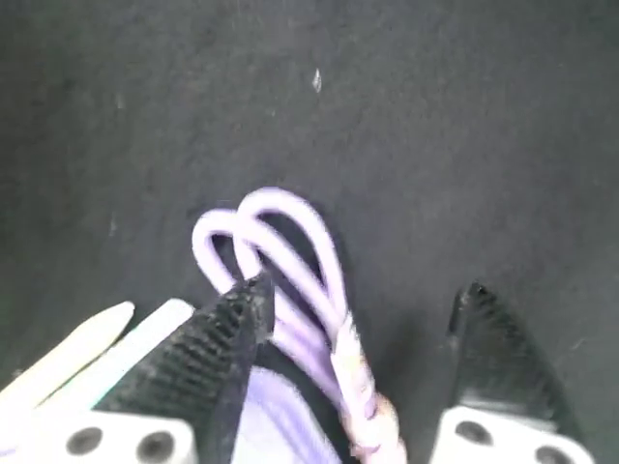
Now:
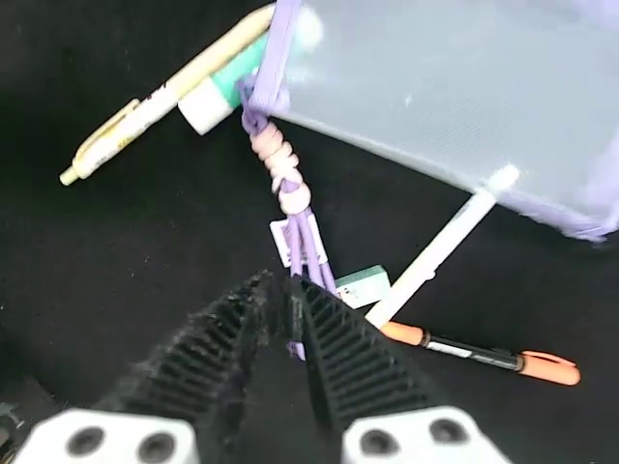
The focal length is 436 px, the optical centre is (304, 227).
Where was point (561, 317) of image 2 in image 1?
out of view
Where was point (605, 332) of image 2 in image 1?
out of view
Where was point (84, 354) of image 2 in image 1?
out of view
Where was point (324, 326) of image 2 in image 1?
on the gripper
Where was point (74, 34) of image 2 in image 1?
out of view
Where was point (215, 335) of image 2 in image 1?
on the gripper
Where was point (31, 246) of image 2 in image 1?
out of view
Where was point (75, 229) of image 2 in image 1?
out of view
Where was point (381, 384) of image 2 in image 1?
on the gripper
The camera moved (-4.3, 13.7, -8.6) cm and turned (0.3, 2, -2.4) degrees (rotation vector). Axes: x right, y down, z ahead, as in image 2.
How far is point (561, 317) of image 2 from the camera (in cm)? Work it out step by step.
Same point in image 1: out of view, so can't triangulate
Depth by eye ≈ 29.4 cm
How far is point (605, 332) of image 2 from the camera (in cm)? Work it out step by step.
Same point in image 1: out of view, so can't triangulate
Depth by eye ≈ 30.0 cm
